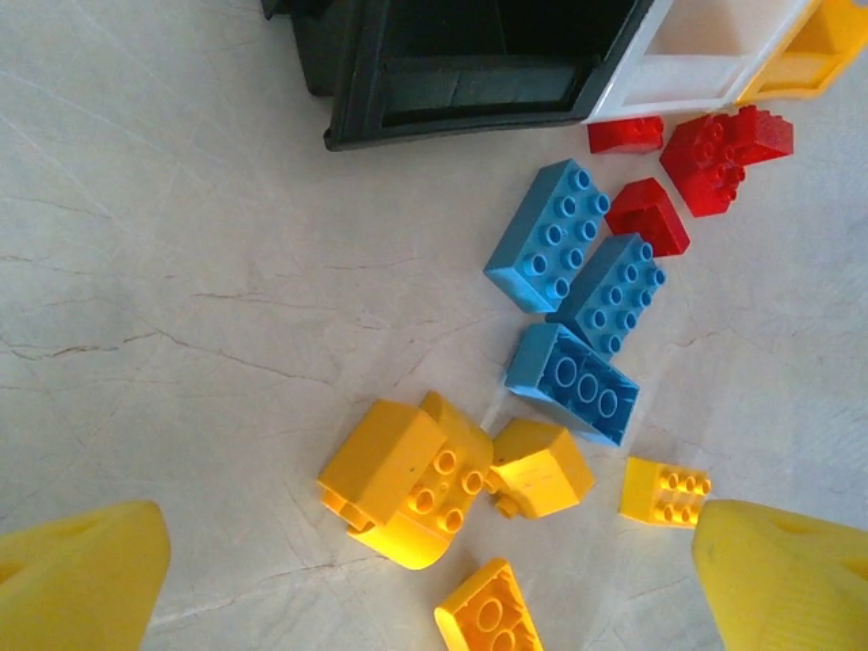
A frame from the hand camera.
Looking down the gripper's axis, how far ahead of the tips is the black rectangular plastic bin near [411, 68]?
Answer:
11.0 cm
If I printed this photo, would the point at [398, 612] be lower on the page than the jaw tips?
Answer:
yes
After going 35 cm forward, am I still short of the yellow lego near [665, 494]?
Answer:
no
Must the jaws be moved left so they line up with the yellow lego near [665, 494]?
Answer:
no
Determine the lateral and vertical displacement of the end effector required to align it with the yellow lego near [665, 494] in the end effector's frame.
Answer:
right by 12.5 cm, down by 12.8 cm
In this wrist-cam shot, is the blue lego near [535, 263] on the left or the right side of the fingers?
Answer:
right
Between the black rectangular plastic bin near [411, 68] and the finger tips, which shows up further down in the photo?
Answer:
the finger tips
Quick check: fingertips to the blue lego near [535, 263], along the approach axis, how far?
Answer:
14.5 cm
